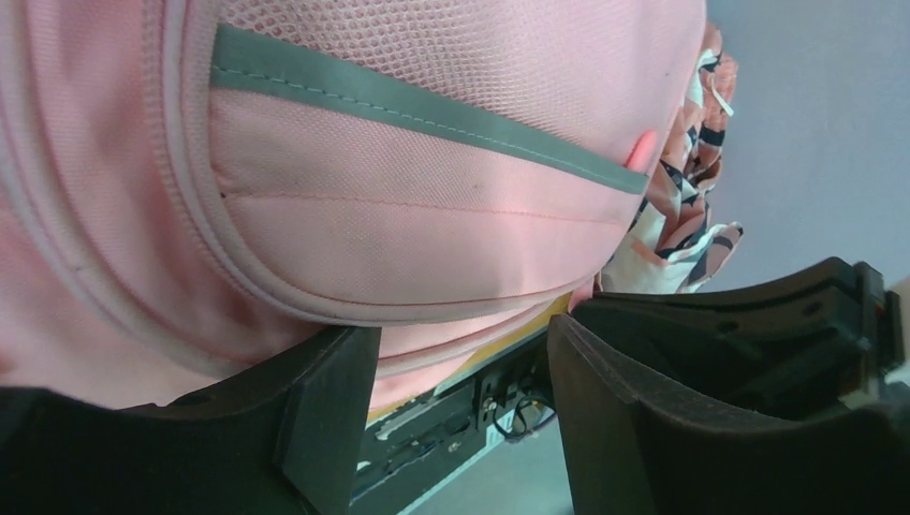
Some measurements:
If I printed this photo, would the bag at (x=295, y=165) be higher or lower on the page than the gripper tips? higher
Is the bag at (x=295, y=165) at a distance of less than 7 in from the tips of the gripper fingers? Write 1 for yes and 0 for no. 1
